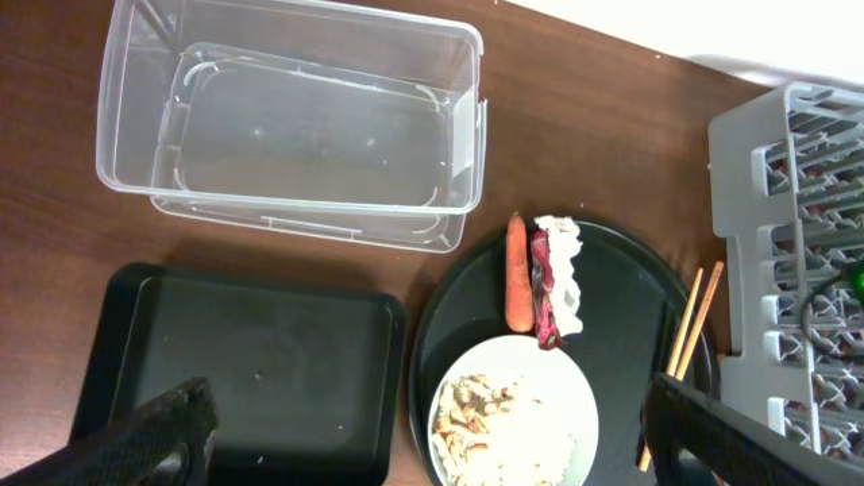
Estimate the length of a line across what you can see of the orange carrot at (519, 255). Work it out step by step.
Actual size: about 12.4 cm
Opposite edges: (519, 215), (519, 331)
Size in the image = 331 - 215 = 116 px
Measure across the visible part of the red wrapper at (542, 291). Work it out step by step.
Actual size: about 12.5 cm
Opposite edges: (535, 233), (550, 348)
Size in the image = sqrt((550 - 535)^2 + (348 - 233)^2) = 116 px
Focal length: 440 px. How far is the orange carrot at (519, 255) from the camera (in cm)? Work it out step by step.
Distance = focal length * actual size / size in the image = 440 * 12.4 / 116 = 47.0 cm
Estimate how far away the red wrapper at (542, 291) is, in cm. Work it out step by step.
Distance = focal length * actual size / size in the image = 440 * 12.5 / 116 = 47.4 cm
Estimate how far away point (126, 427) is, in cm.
7.0
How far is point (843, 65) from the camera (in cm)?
56.4
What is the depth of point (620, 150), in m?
0.56
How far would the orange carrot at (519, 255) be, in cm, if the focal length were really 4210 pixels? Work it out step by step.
Distance = focal length * actual size / size in the image = 4210 * 12.4 / 116 = 450.0 cm
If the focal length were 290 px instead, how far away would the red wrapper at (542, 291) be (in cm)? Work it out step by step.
Distance = focal length * actual size / size in the image = 290 * 12.5 / 116 = 31.2 cm
